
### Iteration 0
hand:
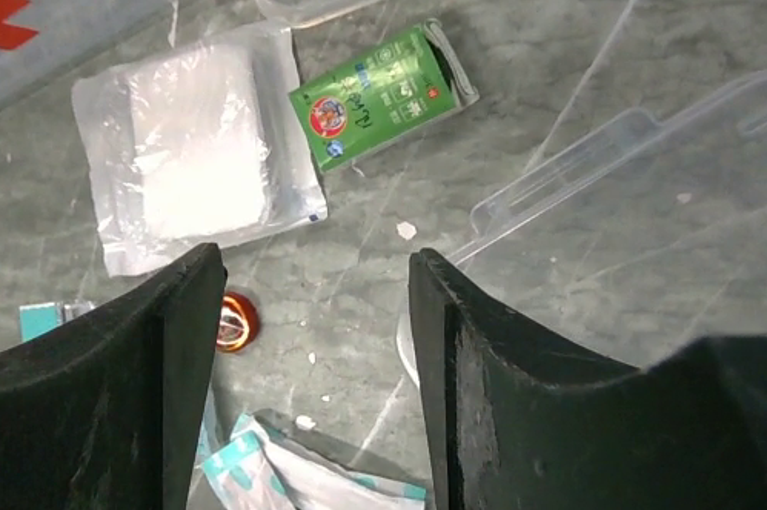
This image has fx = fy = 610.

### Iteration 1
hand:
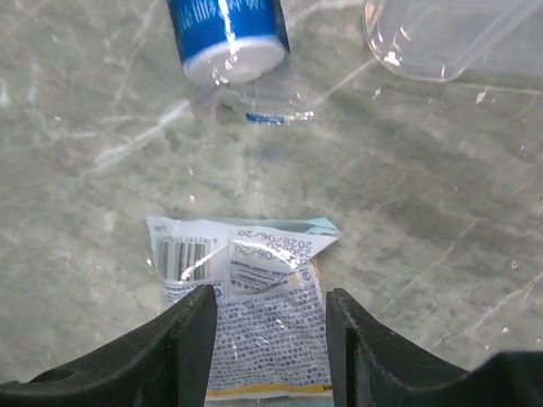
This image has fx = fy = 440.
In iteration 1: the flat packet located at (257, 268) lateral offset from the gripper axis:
Left: 0.3 inches
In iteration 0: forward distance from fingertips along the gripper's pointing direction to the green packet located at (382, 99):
3.1 inches
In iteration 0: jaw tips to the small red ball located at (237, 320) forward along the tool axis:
1.5 inches
